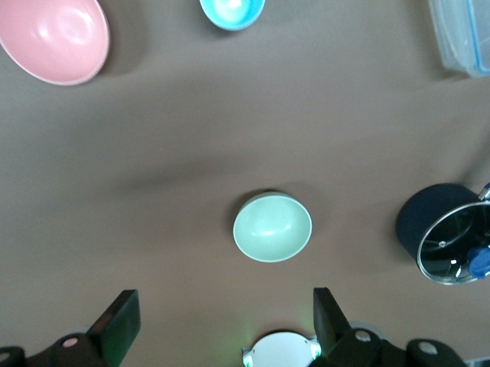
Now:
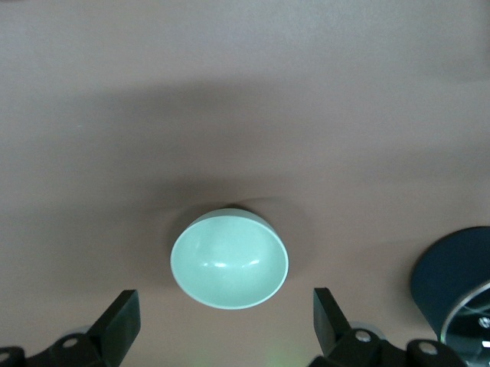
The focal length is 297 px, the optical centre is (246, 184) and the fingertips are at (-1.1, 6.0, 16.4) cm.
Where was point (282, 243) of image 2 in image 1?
[306, 210]
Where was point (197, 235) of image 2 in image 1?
[248, 213]
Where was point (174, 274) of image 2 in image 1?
[236, 241]
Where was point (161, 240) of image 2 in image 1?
[221, 221]
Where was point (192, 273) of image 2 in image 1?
[247, 239]
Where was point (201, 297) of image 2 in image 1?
[254, 255]
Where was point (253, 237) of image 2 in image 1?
[285, 210]
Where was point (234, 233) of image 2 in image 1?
[272, 209]
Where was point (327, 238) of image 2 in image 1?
[335, 204]
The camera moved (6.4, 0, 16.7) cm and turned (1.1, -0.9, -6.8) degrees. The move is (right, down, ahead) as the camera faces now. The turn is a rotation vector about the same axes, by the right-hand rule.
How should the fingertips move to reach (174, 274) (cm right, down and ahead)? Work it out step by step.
Same point in image 1: (236, 241)
Lens distortion: small
Without the rotation = (236, 241) rotated by (-1.1, 0.9, 6.8) degrees = (234, 246)
Parallax in x = 234 − 174 = 60 px
Pixels from centre = 234 − 246 = -12 px
Depth = (focal length × move right − pixels from centre × move ahead) ÷ parallax = (297 × 6.4 − (-12) × 16.7) ÷ 60 = (1900.8 − (-200.4)) ÷ 60 = 2101.2 ÷ 60 = 35.0 cm
Right of the camera = (x − centre x) × depth ÷ focal length = (174 − 246) × 35.0 ÷ 297 = -8.5 cm
Down from the camera = (y − centre y) × depth ÷ focal length = (274 − 184) × 35.0 ÷ 297 = 10.6 cm
From the fingertips = (right, down, depth) − fingertips = (-8.5, 10.6, 35.0) − (-1.1, 6.0, 16.4) = (-7.4, 4.6, 18.6) cm
If I closed now, would that point be between the fingertips? no
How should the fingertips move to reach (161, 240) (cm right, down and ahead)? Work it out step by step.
Same point in image 1: (221, 221)
Lens distortion: small
Without the rotation = (221, 221) rotated by (-1.1, 0.9, 6.8) degrees = (221, 224)
Parallax in x = 221 − 161 = 60 px
Pixels from centre = 221 − 246 = -25 px
Depth = (focal length × move right − pixels from centre × move ahead) ÷ parallax = (297 × 6.4 − (-25) × 16.7) ÷ 60 = (1900.8 − (-417.5)) ÷ 60 = 2318.3 ÷ 60 = 38.6 cm
Right of the camera = (x − centre x) × depth ÷ focal length = (161 − 246) × 38.6 ÷ 297 = -11.0 cm
Down from the camera = (y − centre y) × depth ÷ focal length = (240 − 184) × 38.6 ÷ 297 = 7.3 cm
From the fingertips = (right, down, depth) − fingertips = (-11.0, 7.3, 38.6) − (-1.1, 6.0, 16.4) = (-9.9, 1.3, 22.2) cm
If I closed now, would that point be between the fingertips? no
